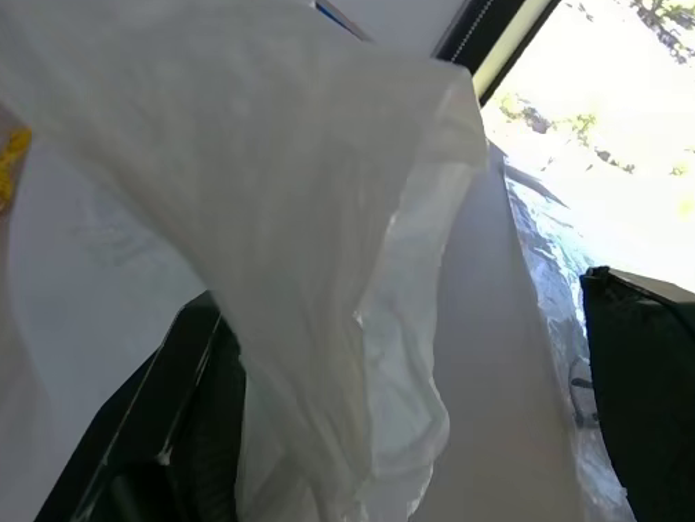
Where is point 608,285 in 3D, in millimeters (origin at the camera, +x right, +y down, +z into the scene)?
(44, 4, 89)

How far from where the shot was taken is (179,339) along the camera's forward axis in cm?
7.3

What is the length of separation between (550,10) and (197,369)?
86.5 cm

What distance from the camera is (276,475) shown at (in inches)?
3.19

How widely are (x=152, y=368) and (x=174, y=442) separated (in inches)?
0.48

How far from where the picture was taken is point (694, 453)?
0.215 ft

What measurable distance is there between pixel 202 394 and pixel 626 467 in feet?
0.208

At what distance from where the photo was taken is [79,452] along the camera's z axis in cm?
6.4

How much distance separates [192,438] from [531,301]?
0.397 metres

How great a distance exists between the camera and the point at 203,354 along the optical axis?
0.230 ft

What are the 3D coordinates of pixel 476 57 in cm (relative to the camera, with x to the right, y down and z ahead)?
(18.4, -29.2, 76.1)

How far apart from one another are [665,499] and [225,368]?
6.1 cm

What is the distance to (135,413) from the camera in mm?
65

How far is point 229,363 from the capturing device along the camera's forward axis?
0.076 m

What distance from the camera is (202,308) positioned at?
0.252 ft

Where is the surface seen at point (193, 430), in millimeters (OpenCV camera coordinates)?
(-18, 20, 65)

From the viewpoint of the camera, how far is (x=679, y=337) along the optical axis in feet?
0.225

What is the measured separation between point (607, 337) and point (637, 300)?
0.012 metres
